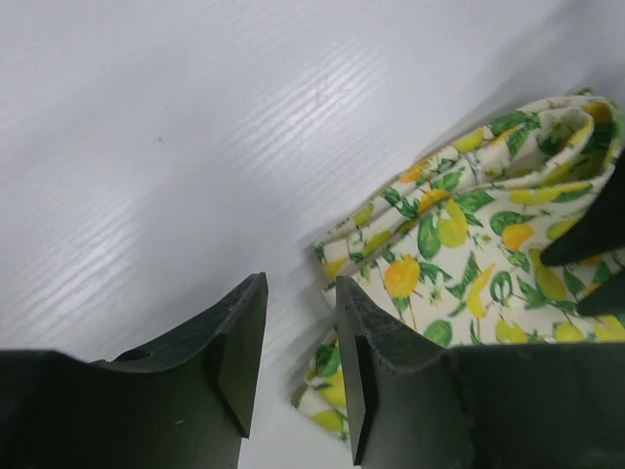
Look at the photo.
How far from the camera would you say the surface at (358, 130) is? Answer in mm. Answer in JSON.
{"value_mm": 196}

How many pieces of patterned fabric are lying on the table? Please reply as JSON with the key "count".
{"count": 1}

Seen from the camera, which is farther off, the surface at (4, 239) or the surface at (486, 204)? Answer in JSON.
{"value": "surface at (486, 204)"}

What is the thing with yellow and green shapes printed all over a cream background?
It is a piece of fabric or clothing with a lemon and leaf print.

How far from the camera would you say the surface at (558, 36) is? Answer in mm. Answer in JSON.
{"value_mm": 232}

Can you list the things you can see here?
Black gripper fingers, a fruit-print cloth item, a pale tabletop

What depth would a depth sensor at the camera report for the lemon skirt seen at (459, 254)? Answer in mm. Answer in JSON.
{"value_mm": 206}

